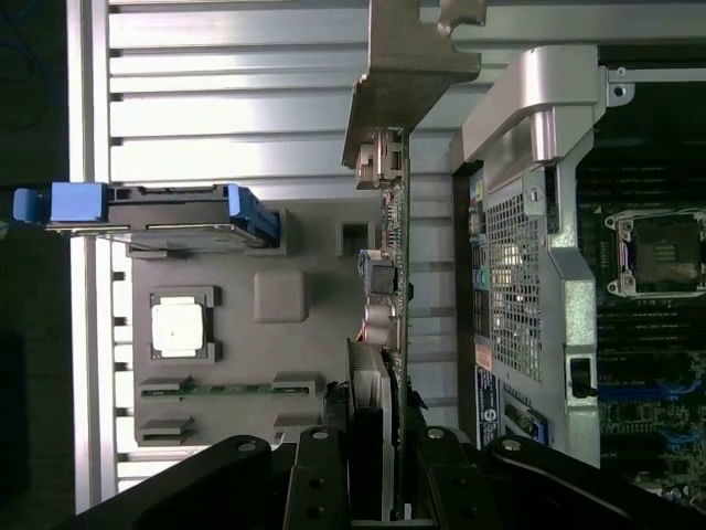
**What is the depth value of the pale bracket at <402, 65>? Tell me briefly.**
From the lens, the pale bracket at <402, 65> is about 3.6 in away.

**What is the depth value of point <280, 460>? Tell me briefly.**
From the lens, point <280, 460> is about 4.1 in away.

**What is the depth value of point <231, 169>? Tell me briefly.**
From the lens, point <231, 169> is about 15.2 in away.

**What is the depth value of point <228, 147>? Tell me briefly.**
From the lens, point <228, 147> is about 15.2 in away.

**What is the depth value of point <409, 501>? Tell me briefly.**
From the lens, point <409, 501> is about 4.6 in away.

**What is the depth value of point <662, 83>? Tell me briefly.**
From the lens, point <662, 83> is about 8.8 in away.

